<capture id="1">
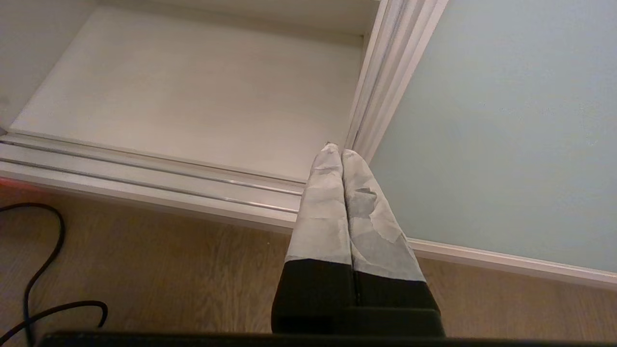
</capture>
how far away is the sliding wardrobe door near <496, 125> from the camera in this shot About 30.8 centimetres.
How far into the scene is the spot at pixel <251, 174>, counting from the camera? About 70.7 centimetres.
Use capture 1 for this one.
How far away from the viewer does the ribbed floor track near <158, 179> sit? About 69.0 centimetres.
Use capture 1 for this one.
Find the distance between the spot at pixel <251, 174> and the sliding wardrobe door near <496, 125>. About 51.3 centimetres.
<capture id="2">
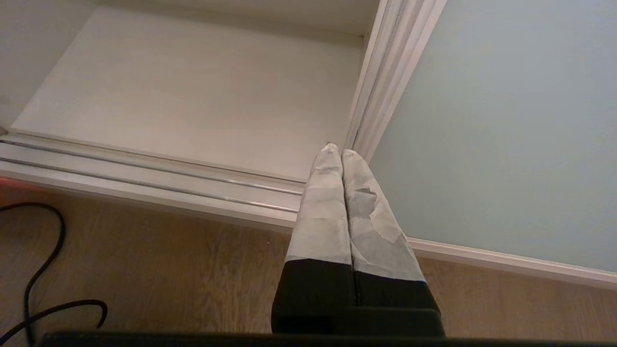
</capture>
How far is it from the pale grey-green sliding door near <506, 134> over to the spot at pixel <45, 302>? About 85.7 centimetres.
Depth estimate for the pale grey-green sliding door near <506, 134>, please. About 32.2 centimetres.
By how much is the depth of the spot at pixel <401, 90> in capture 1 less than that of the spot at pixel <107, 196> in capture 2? 45.5 centimetres.
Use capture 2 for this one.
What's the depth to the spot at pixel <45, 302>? About 62.3 centimetres.
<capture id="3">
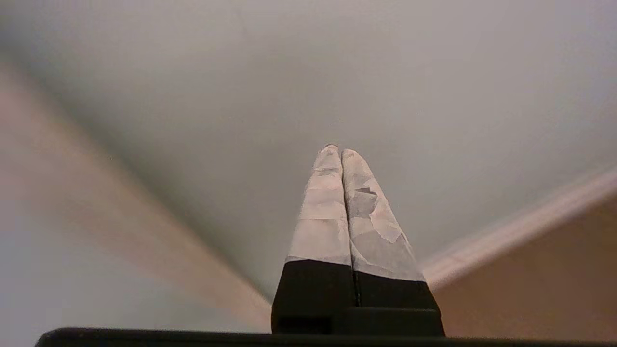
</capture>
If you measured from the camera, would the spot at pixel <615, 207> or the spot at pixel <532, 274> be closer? The spot at pixel <615, 207>.
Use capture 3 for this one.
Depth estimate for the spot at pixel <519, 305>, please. About 73.3 centimetres.
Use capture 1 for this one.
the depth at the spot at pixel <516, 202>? About 45.1 centimetres.
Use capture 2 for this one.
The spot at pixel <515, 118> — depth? About 29.8 centimetres.
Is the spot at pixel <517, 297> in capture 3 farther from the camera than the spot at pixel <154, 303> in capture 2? Yes.
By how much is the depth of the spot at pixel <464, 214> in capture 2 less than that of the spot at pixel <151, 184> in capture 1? 16.8 centimetres.
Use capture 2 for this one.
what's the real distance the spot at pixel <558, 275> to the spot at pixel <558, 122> About 60.2 centimetres.
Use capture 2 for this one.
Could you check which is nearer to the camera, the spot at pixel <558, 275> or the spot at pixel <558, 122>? The spot at pixel <558, 122>.
